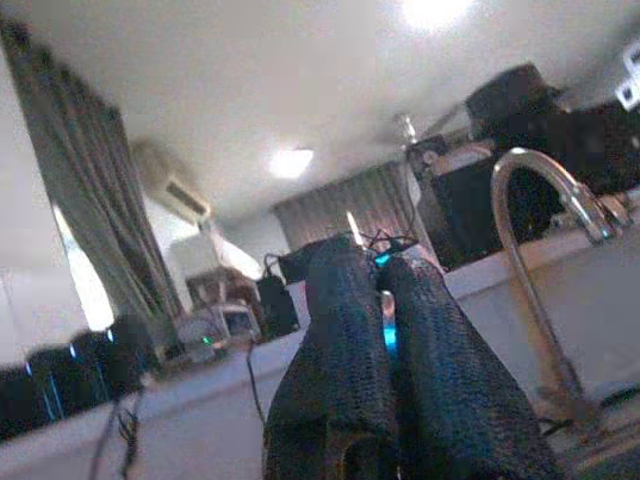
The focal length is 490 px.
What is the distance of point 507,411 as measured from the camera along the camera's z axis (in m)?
0.060

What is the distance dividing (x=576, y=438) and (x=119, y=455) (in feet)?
1.764

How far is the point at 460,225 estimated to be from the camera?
717 millimetres

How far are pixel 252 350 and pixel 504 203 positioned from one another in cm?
35.2

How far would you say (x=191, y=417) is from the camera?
0.587 m

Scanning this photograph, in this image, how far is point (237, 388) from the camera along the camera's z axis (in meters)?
0.585

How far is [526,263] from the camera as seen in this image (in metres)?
0.586

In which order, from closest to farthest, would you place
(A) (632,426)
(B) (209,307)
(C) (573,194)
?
(C) (573,194) → (A) (632,426) → (B) (209,307)

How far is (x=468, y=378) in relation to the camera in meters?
0.062

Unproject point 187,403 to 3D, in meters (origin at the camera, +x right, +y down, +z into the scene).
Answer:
(-0.162, 0.201, 0.589)

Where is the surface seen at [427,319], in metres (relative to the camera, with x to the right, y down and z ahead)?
(0.016, 0.012, 0.072)

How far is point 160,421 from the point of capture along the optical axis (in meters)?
0.586

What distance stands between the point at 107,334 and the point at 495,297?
0.521m

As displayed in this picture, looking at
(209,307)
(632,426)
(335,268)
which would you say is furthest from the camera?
(209,307)

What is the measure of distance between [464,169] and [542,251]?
7.44 inches

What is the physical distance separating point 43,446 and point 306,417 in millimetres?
663

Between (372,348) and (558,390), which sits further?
(558,390)

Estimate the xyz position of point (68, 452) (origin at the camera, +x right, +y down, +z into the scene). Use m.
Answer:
(-0.303, 0.257, 0.583)

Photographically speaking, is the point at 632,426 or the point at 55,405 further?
the point at 55,405

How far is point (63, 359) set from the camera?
0.688 metres

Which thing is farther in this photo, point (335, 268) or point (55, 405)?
point (55, 405)

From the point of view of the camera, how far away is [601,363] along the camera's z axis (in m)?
0.602

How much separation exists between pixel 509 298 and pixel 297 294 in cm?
28.4
